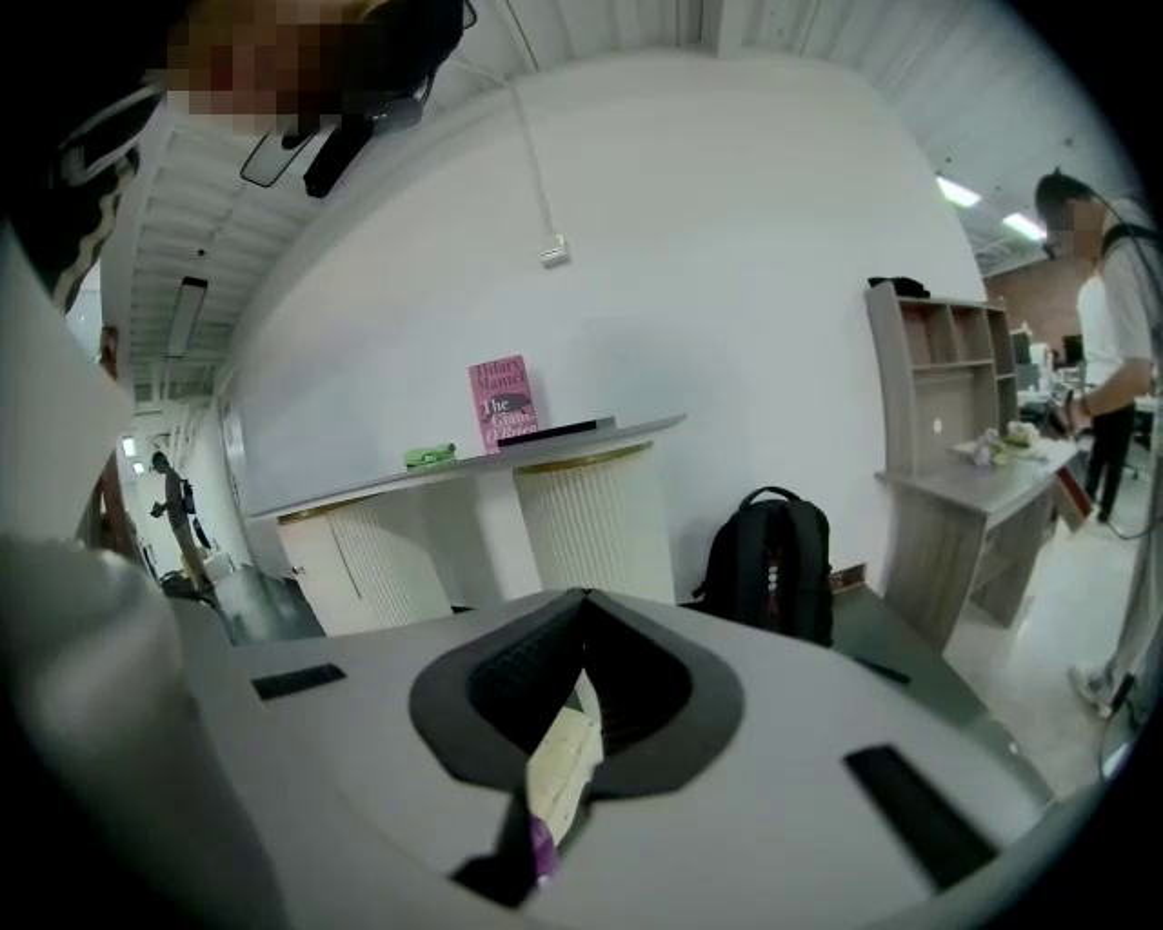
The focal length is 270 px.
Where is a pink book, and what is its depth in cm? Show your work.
Pixel: (502, 395)
Endpoints: (477, 410), (532, 397)
Size in pixels = √((532 − 477)² + (410 − 397)²) = 57 px
Real size ≈ 16.1 cm
Distance from the camera = focal length × real size / size in pixels = 270 × 16.1 / 57 = 76.3 cm
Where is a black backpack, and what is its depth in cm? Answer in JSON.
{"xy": [769, 567], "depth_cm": 60.9}
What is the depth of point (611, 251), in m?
0.732
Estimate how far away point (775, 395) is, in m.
0.701
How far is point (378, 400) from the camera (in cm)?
100.0
